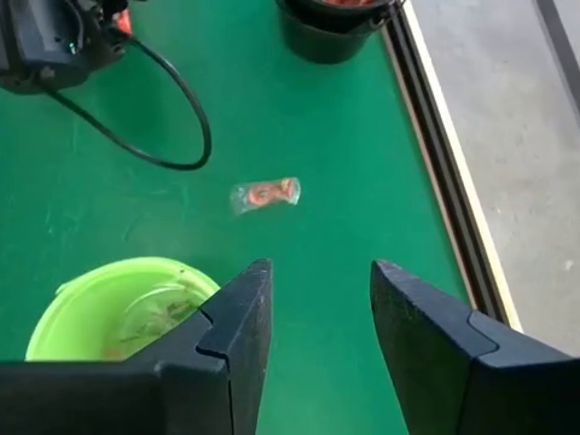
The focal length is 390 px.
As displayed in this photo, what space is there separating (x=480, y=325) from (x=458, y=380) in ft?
0.036

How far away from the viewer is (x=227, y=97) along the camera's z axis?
0.447 metres

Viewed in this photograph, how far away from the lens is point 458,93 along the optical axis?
1.396m

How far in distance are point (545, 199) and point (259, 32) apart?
1284mm

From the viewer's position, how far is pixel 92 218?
40.8cm

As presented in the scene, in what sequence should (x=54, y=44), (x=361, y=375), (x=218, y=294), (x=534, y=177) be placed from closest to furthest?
(x=218, y=294) → (x=54, y=44) → (x=361, y=375) → (x=534, y=177)

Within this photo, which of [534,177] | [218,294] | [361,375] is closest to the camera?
[218,294]

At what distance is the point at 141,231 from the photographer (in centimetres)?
40.9

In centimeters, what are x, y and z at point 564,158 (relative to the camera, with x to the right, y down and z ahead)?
(98.5, -21.0, 138.2)

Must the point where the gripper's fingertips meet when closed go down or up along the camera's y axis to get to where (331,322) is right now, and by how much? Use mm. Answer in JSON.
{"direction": "down", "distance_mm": 90}

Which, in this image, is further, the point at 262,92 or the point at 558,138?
the point at 558,138

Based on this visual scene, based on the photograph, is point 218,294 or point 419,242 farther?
point 419,242

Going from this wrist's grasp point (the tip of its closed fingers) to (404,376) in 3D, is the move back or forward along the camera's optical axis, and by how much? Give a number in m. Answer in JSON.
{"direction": "back", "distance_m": 0.025}

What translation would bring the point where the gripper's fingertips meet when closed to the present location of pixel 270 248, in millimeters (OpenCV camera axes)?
(-32, 15, 308)

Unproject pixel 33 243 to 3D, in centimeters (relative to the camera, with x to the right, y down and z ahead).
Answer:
(-26.0, 2.6, 39.8)

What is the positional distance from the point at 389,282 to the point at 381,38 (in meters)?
0.465

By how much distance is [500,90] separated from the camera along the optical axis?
1.416 meters

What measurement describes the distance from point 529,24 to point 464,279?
1.523m

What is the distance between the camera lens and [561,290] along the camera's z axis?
128.3 cm

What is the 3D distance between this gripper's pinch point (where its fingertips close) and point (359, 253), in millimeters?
321

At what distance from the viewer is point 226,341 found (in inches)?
2.52

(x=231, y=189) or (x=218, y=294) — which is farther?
(x=231, y=189)

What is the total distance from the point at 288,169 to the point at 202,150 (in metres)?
0.096

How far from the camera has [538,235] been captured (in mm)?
1316

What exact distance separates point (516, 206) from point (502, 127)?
0.946 feet

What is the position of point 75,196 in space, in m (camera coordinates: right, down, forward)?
(-0.224, -0.022, 0.411)

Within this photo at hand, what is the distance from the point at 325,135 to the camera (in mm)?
447
